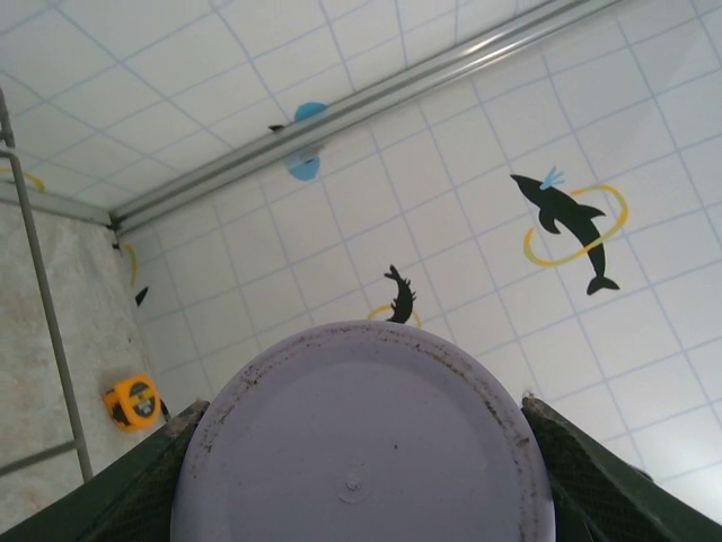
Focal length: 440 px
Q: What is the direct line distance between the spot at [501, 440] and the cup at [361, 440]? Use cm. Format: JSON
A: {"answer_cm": 2.4}
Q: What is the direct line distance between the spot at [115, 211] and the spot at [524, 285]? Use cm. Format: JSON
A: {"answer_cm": 57.1}
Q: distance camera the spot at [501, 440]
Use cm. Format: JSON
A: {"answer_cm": 7.6}
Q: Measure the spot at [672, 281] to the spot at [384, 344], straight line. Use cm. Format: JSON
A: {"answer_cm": 58.3}
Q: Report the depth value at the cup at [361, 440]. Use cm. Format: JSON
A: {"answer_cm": 7.7}
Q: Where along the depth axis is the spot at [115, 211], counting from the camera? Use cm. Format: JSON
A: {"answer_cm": 62.8}
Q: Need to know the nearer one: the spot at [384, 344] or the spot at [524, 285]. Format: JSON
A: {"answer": "spot at [384, 344]"}
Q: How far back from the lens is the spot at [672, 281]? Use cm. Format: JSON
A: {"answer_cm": 53.1}
